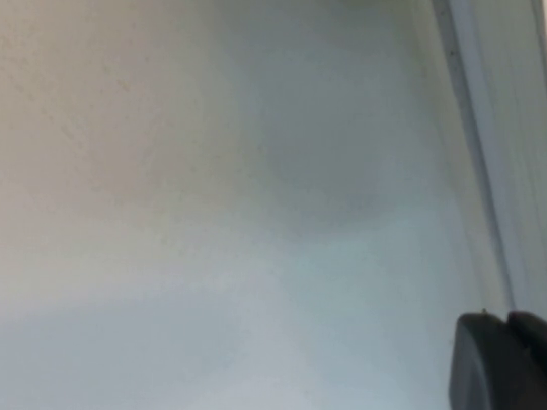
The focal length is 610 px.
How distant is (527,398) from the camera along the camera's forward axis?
82mm

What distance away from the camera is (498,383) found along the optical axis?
0.087 meters

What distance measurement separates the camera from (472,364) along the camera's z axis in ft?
0.329

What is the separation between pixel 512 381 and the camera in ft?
0.284

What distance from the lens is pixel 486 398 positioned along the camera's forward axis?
0.089 meters
